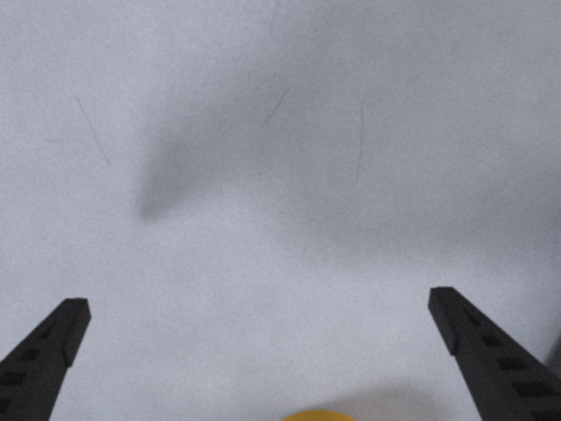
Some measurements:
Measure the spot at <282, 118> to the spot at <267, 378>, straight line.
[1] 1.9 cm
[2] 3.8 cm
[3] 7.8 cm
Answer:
[3] 7.8 cm
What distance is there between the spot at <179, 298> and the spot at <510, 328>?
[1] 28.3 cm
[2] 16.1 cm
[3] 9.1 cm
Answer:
[3] 9.1 cm
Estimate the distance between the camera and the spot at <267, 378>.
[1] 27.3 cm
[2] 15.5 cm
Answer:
[2] 15.5 cm
